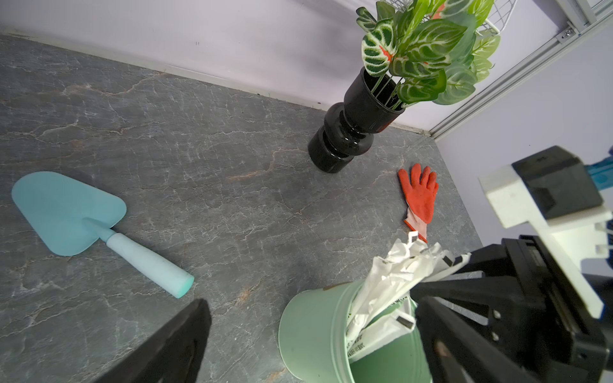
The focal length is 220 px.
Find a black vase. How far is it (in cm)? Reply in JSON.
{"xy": [358, 117], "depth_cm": 33.6}
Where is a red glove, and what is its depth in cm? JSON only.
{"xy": [420, 190], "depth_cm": 56.8}
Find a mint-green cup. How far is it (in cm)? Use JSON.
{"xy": [314, 318], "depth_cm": 22.7}
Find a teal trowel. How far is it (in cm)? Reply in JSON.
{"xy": [73, 213], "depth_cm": 24.3}
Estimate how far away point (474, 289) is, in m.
0.147
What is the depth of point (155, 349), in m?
0.065
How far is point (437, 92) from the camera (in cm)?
22.8
